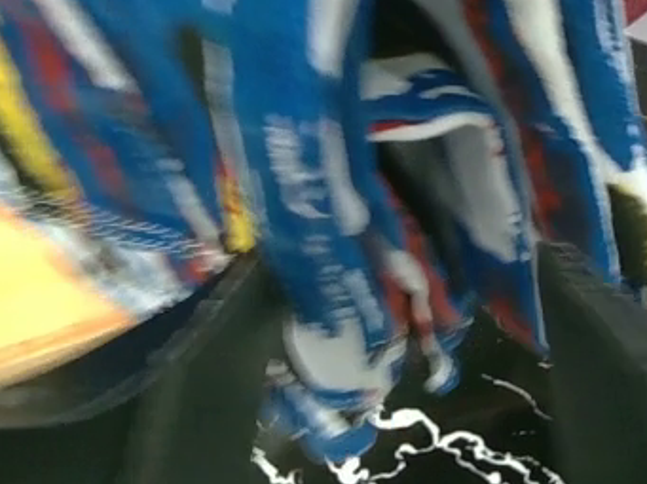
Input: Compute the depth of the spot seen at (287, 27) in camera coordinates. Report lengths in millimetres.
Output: about 100 mm
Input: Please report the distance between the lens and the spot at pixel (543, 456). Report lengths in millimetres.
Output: about 454 mm
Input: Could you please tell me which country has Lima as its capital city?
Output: Lima is the capital city of Peru.
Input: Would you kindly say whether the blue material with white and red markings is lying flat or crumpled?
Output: It is crumpled, with many folds and creases.
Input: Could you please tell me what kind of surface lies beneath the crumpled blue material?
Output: A black surface with white veins
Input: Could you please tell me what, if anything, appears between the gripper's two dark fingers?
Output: Crumpled blue, white and red material
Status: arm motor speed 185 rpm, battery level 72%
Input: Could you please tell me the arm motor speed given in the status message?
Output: 185 rpm
